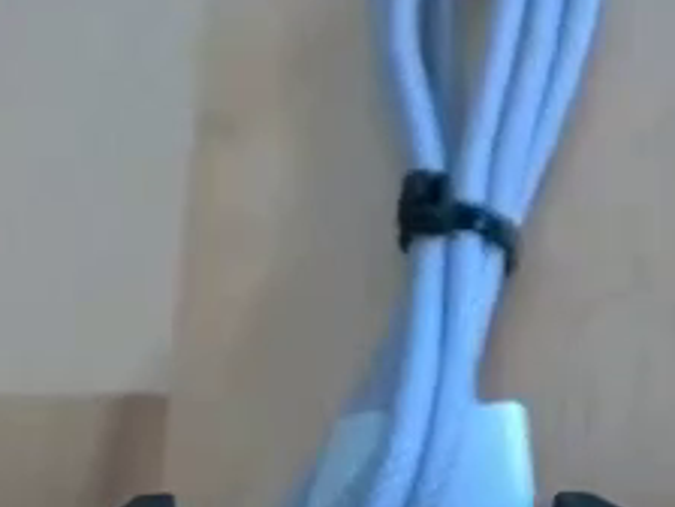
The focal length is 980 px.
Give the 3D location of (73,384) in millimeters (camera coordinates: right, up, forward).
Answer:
(-38, -19, 139)

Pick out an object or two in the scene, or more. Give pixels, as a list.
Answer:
- white USB cable (423, 393)

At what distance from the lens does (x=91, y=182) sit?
5.92 inches

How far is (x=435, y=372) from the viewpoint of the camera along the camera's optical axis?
10.5 centimetres

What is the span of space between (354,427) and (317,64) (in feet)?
0.20

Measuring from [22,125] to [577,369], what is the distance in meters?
0.10

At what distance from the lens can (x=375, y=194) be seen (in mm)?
135

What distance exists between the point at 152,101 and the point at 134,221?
20mm

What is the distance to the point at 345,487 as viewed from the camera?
102mm

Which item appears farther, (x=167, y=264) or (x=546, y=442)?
(x=167, y=264)

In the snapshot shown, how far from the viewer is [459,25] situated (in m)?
0.13

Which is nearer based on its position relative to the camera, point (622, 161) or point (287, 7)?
point (622, 161)

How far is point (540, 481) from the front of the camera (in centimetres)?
11.5

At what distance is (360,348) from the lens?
0.420 feet

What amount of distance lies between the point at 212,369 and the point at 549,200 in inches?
1.97

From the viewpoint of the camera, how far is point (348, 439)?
106 mm

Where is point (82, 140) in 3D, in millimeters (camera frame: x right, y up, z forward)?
(-40, 17, 154)
